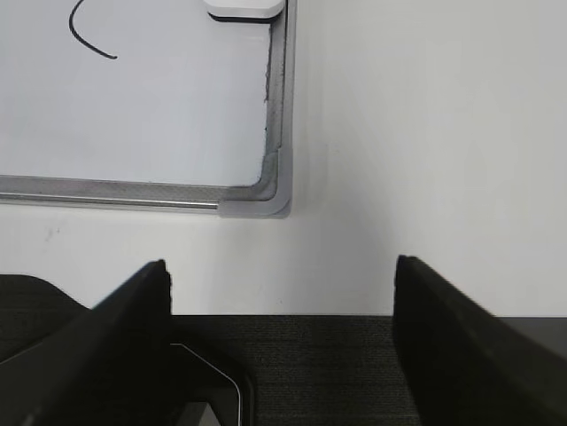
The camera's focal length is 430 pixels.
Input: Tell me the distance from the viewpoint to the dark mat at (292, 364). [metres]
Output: 0.866 metres
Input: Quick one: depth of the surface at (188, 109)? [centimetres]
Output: 29.2 centimetres
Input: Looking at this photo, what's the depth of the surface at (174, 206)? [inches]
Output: 10.9 inches
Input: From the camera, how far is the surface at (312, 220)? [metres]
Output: 0.289 metres
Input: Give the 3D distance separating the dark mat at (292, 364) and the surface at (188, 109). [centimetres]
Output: 69.8 centimetres
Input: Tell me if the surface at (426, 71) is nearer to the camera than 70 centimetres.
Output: Yes
